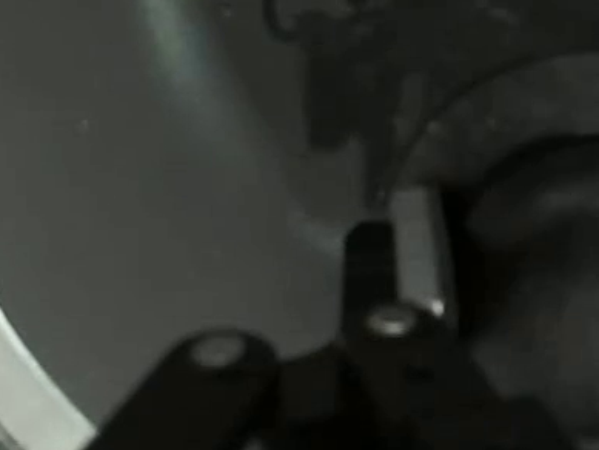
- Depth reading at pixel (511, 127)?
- 158 mm
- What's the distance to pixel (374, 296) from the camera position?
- 139 mm
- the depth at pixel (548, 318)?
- 147 mm
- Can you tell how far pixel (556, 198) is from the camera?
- 148 mm
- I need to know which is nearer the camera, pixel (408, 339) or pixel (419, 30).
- Pixel (408, 339)
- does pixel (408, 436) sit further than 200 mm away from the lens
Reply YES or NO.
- NO
